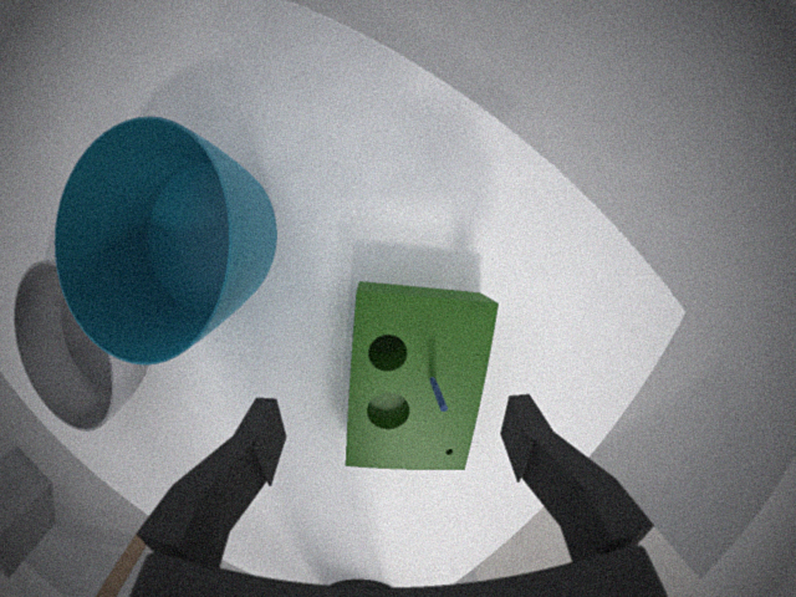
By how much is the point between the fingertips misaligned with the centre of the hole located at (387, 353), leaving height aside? 0.008 meters
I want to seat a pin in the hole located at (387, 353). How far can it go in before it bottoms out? 0.034 meters
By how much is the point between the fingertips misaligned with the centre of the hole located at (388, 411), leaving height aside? 0.032 meters
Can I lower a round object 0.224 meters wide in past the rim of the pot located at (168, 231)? No
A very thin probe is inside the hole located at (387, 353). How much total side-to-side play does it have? 0.024 meters
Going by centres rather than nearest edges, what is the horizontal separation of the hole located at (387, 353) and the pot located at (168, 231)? 0.149 meters
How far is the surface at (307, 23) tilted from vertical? 90 deg
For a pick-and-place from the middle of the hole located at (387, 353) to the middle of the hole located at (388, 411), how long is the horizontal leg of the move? 0.040 meters
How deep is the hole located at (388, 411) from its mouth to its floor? 0.013 meters
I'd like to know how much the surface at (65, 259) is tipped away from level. 89 deg
